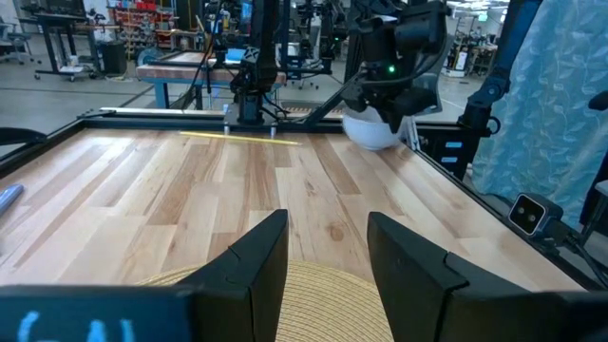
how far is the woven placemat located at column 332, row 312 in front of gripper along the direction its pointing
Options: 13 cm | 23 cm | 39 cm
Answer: 13 cm
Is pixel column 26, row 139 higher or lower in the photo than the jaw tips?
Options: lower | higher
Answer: higher
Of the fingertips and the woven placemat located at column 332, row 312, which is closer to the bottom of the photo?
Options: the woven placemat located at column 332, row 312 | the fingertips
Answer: the woven placemat located at column 332, row 312
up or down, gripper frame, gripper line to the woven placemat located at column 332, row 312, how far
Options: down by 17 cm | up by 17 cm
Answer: down by 17 cm
